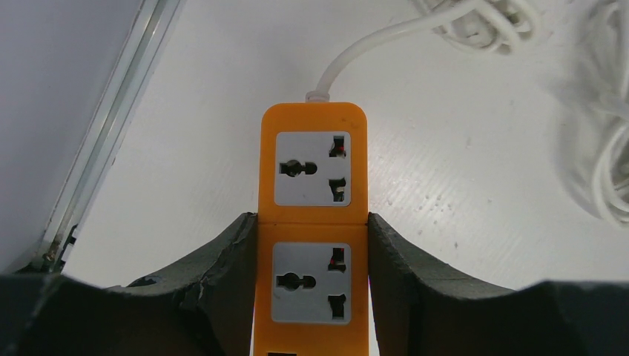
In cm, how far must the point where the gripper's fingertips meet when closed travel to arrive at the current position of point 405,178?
16.4

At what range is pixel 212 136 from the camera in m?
0.291

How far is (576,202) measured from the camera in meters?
0.291

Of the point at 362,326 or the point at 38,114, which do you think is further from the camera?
the point at 38,114

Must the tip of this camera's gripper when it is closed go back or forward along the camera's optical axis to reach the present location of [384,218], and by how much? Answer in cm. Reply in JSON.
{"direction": "forward", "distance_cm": 15.2}

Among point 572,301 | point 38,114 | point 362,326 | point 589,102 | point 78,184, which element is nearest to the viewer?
point 572,301

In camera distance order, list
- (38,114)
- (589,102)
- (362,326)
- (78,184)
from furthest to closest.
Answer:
(78,184), (589,102), (38,114), (362,326)

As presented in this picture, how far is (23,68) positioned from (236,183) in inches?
6.53

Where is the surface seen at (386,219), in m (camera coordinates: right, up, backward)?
(0.063, -0.036, -0.302)

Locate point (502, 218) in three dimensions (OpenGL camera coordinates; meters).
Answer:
(0.171, -0.034, -0.298)

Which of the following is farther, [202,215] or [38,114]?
[202,215]

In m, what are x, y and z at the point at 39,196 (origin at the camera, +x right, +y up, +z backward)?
(-0.258, -0.014, -0.292)

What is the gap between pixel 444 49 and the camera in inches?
10.54

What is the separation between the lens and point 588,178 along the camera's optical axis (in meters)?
0.287

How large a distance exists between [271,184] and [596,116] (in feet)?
0.988

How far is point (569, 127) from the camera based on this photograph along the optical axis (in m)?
0.277

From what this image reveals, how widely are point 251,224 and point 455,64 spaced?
0.234 m

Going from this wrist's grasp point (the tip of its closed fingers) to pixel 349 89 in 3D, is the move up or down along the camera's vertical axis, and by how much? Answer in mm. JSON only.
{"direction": "up", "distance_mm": 98}

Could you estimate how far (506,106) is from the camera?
0.274 meters

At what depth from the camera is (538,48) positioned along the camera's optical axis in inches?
10.44

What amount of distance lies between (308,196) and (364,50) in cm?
17.3

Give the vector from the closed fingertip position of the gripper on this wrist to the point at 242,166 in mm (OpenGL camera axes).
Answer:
(-69, 32, -147)

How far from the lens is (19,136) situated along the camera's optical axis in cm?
23.3

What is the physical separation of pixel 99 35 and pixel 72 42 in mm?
25

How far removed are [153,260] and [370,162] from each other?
23.4 cm

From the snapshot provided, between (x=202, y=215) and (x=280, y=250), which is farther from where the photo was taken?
(x=202, y=215)

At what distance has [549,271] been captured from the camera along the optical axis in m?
0.310
